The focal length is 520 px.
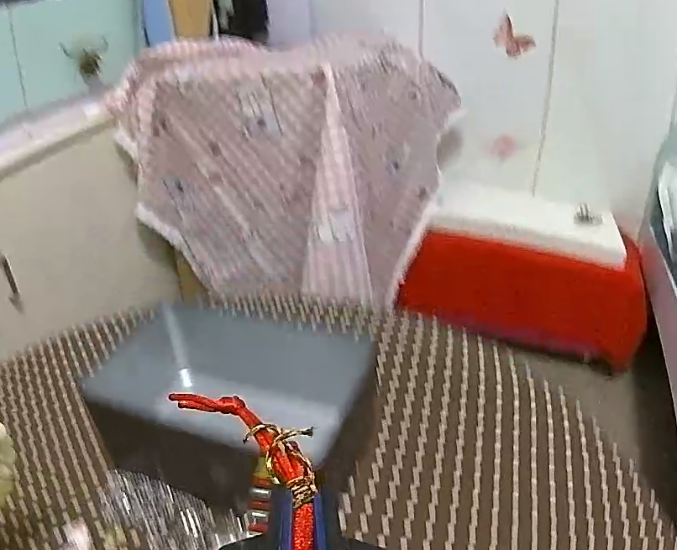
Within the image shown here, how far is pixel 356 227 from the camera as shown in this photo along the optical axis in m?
0.959

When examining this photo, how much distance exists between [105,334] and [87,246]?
0.657 meters

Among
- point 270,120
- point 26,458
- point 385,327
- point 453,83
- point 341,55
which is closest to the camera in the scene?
point 26,458

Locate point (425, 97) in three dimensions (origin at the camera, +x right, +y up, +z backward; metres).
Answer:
(0.228, 0.468, -1.293)

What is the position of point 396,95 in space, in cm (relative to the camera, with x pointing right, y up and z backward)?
(14.0, 43.2, -118.8)

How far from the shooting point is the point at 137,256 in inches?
44.53

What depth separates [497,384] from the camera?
0.350m

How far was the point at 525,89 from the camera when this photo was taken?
1427 millimetres

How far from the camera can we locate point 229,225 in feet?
3.584

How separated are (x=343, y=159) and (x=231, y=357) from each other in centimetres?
65.6

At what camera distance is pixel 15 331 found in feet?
2.676

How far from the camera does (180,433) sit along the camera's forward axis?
23.3 centimetres

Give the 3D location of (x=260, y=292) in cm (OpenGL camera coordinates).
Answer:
(-16.7, -3.7, -111.6)

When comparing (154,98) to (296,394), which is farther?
(154,98)

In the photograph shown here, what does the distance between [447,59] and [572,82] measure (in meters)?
0.378

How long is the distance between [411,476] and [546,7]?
4.796 feet

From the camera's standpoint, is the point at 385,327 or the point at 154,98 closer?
the point at 385,327

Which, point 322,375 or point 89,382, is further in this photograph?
point 322,375

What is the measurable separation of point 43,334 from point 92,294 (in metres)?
0.153

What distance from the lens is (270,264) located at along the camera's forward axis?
108.2 centimetres

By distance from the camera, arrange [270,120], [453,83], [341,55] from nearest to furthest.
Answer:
[270,120] < [341,55] < [453,83]

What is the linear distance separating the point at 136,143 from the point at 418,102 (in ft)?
2.258

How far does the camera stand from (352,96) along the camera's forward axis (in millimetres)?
963
